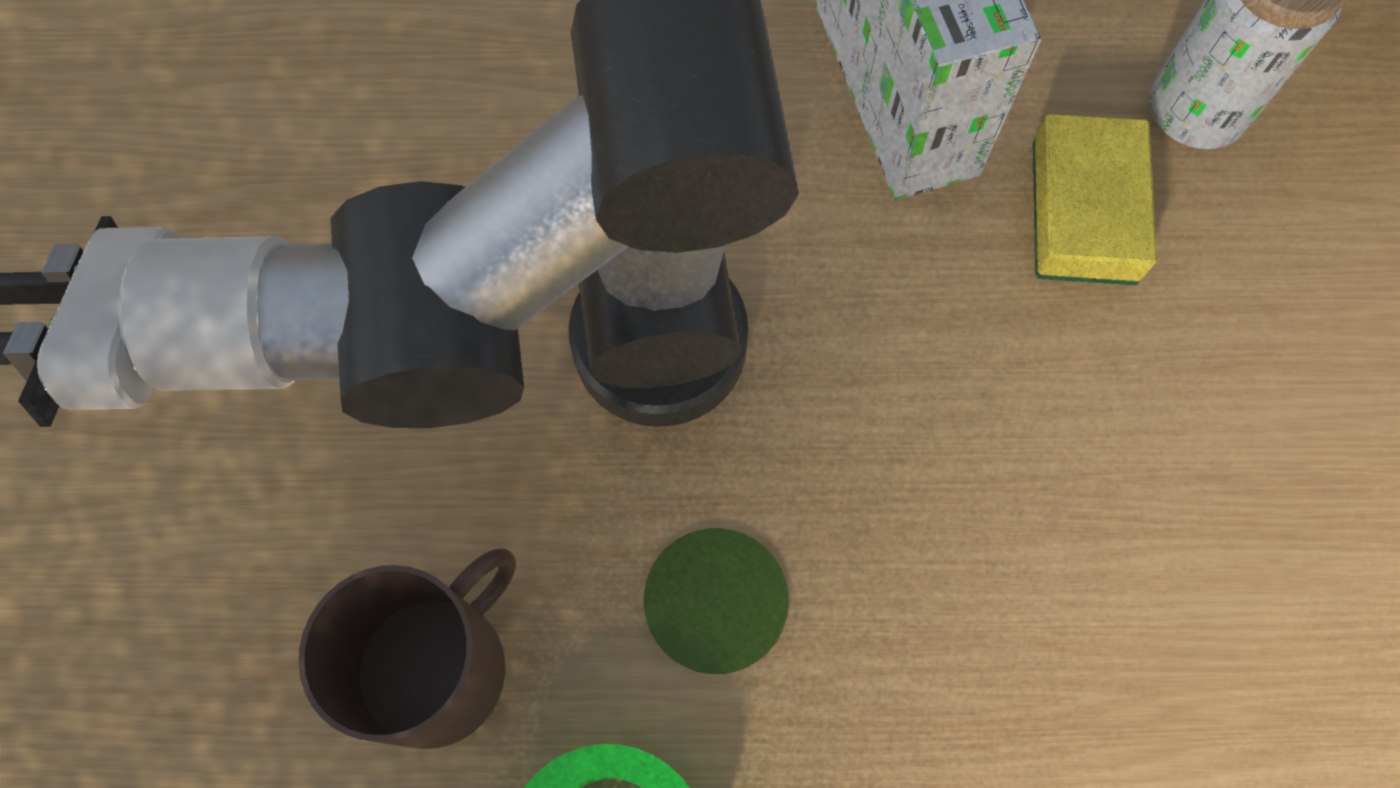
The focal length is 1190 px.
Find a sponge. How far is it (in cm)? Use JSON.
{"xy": [1093, 200], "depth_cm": 77.2}
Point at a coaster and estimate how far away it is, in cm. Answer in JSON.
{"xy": [716, 601], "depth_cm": 72.2}
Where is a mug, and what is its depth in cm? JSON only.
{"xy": [406, 654], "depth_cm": 71.2}
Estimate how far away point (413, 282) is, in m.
0.541
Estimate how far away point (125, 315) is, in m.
0.552
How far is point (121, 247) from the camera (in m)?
0.590
